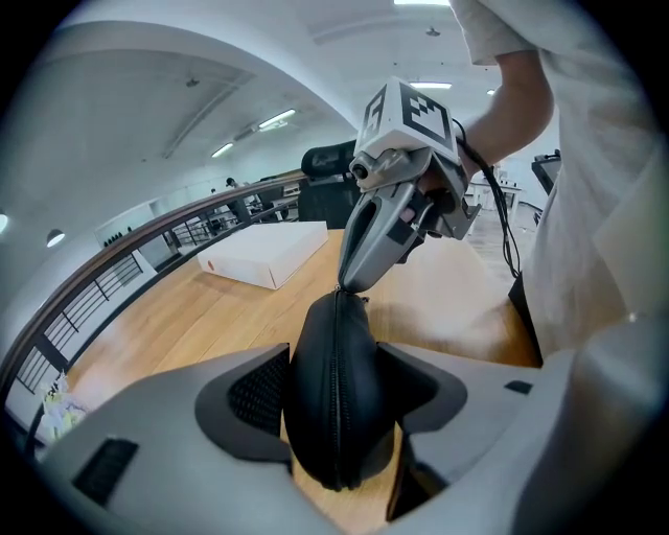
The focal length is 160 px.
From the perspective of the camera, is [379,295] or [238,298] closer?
[379,295]

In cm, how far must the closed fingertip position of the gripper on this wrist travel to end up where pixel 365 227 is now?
11.3

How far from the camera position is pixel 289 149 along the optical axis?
4.00m

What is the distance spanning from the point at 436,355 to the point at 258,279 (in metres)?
0.30

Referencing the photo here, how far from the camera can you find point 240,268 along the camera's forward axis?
30.0cm

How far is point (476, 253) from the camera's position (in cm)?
28.7

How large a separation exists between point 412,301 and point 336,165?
644mm

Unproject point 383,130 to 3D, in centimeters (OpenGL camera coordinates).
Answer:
(3.7, 10.4, -9.5)

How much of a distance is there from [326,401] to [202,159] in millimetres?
6330

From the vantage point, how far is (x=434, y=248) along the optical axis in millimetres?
334

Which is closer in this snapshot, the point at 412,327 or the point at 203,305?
the point at 412,327

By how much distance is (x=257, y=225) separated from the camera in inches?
20.71

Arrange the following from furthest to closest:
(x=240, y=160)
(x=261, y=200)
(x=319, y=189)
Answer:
(x=240, y=160), (x=261, y=200), (x=319, y=189)

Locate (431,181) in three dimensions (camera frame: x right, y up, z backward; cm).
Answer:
(8.3, 7.3, -11.3)

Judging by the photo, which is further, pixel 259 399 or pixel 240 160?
pixel 240 160

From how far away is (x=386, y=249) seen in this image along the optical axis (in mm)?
118

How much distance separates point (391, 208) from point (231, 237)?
494 millimetres

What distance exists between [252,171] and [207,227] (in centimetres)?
248.0

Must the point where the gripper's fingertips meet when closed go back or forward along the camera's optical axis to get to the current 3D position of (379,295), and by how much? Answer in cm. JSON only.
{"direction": "forward", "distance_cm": 13.2}

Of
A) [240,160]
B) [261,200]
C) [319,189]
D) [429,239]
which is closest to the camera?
[429,239]

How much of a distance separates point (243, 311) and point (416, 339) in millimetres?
267

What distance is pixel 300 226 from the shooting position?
422mm

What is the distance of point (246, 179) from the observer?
14.696 ft

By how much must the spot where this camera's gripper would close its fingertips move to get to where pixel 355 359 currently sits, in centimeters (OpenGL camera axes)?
(0.5, -0.1, 2.6)

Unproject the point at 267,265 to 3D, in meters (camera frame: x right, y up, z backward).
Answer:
(-0.115, 0.002, -0.261)

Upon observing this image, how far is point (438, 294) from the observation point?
0.714 ft

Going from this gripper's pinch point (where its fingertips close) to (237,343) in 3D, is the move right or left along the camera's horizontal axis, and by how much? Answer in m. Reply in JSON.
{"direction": "left", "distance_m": 0.143}
